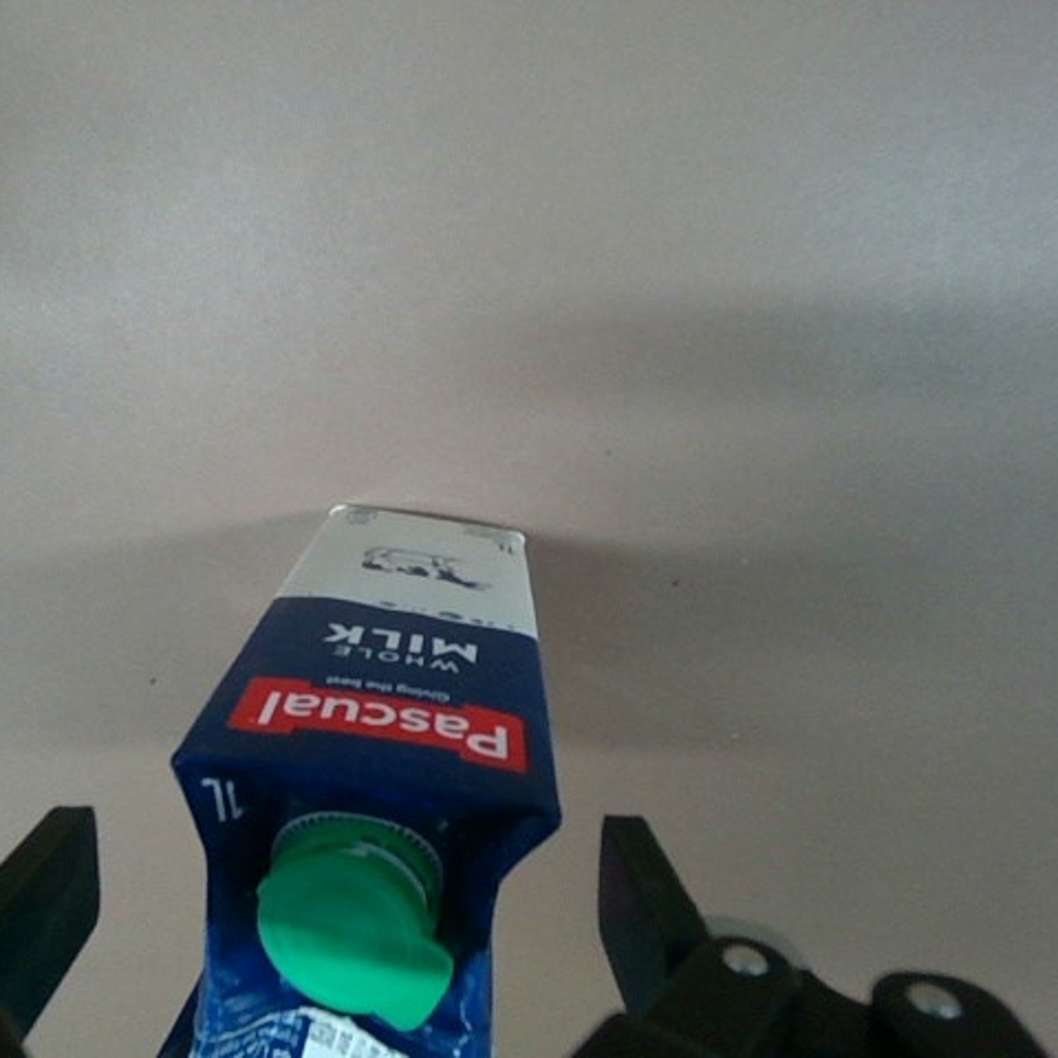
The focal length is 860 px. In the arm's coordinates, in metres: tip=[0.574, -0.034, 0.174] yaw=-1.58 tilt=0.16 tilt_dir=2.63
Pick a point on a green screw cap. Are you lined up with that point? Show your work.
Green screw cap: pixel (347, 922)
Where the gripper would land: (350, 861)
Gap right in the image ≈ 0.002 m
Gap up in the image ≈ 0.001 m
Image right, in the arm's axes = (cos(yaw), sin(yaw)) = (cos(-1.58), sin(-1.58)) = (-0.009, -1.000)
Image up, in the arm's axes = (-sin(yaw), cos(yaw)) = (1.000, -0.009)
Move = gap right · image right + gap up · image up = 0.002 · (-0.009, -1.000) + 0.001 · (1.000, -0.009) = (0.001, -0.002) m
Goal = tip + move = (0.574, -0.034) + (0.001, -0.002) = (0.575, -0.036) m
Length of the move = √(0.001² + (-0.002)²) = 0.002 m
Lined up (within 0.02 m)? 0.002 < 0.02, so yes
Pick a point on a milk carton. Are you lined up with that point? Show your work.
Milk carton: pixel (378, 750)
Where the gripper would land: (350, 861)
Gap right in the image ≈ 0.006 m
Gap up in the image ≈ 0.023 m
Image right, in the arm's axes = (cos(yaw), sin(yaw)) = (cos(-1.58), sin(-1.58)) = (-0.009, -1.000)
Image up, in the arm's axes = (-sin(yaw), cos(yaw)) = (1.000, -0.009)
Move = gap right · image right + gap up · image up = 0.006 · (-0.009, -1.000) + 0.023 · (1.000, -0.009) = (0.023, -0.006) m
Goal = tip + move = (0.574, -0.034) + (0.023, -0.006) = (0.597, -0.040) m
Length of the move = √(0.023² + (-0.006)²) = 0.024 m
Lined up (within 0.02 m)? 0.024 ≥ 0.02, so no
